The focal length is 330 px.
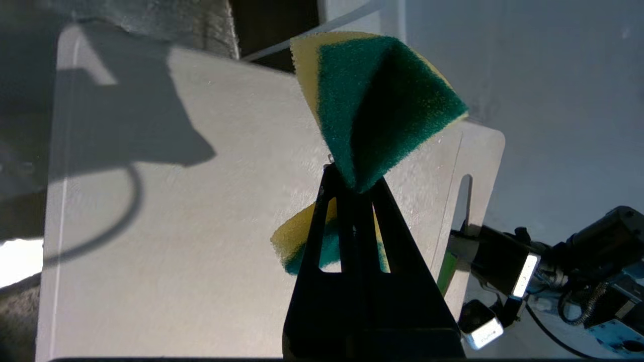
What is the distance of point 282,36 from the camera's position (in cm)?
59.0

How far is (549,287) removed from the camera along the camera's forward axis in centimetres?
35.4

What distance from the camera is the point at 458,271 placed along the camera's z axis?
1.174 feet

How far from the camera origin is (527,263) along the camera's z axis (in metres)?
0.318

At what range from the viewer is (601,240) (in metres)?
0.337

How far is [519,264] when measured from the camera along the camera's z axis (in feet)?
1.054

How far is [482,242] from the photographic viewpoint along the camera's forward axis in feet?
1.142

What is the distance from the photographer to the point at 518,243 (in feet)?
1.093

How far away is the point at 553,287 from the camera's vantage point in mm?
354
